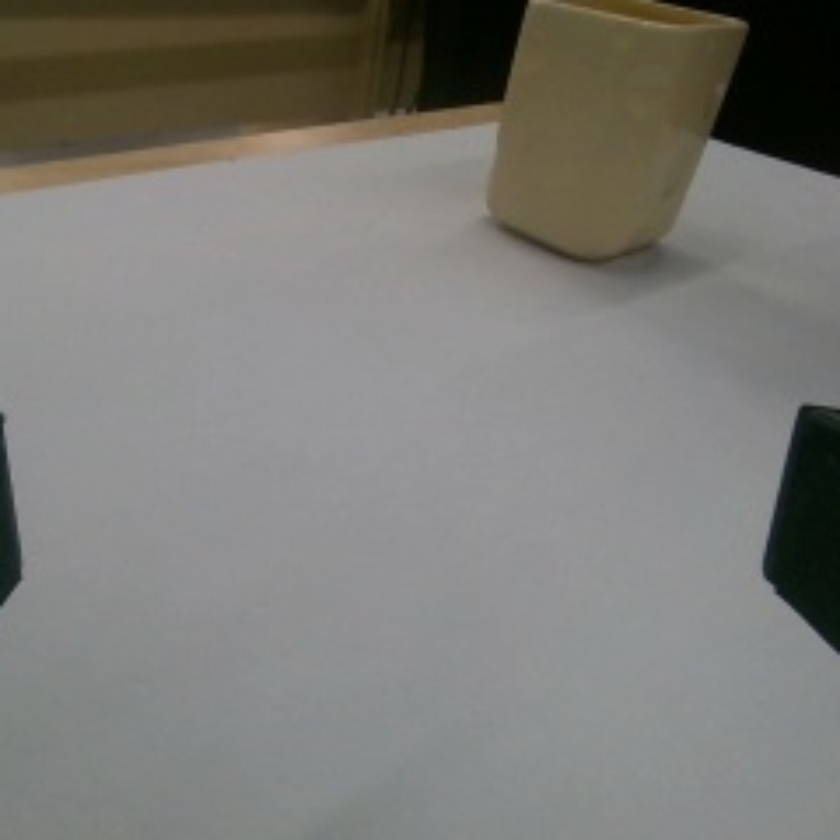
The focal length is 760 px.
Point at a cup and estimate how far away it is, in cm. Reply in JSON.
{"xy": [610, 120], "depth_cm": 34.2}
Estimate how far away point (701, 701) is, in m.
0.18
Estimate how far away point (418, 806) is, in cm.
15.6
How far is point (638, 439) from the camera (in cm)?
26.7
